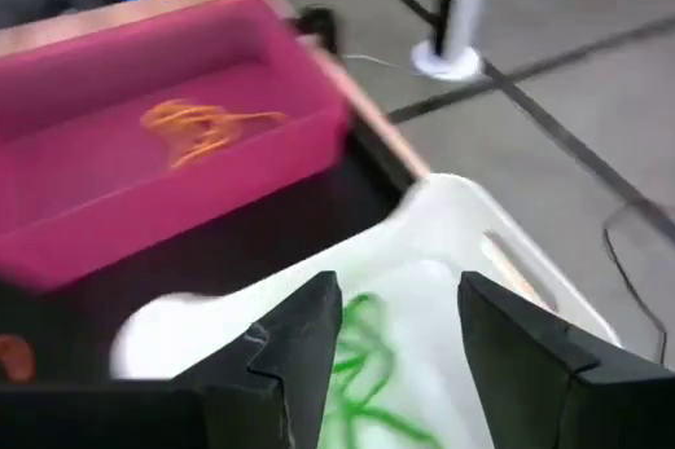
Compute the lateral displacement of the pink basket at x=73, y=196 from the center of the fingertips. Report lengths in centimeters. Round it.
24 cm left.
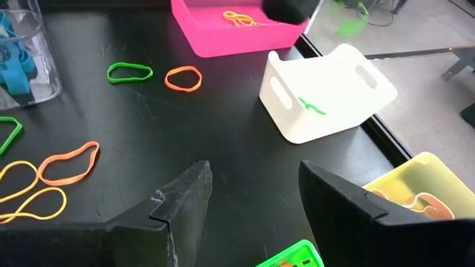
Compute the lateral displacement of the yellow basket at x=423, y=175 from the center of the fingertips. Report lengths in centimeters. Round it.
26 cm right.
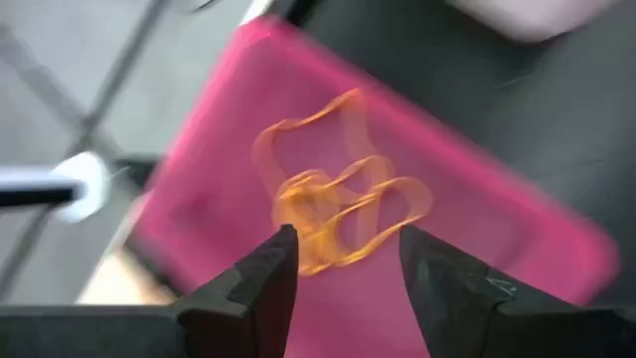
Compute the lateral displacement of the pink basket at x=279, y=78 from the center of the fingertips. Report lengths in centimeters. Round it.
4 cm left.
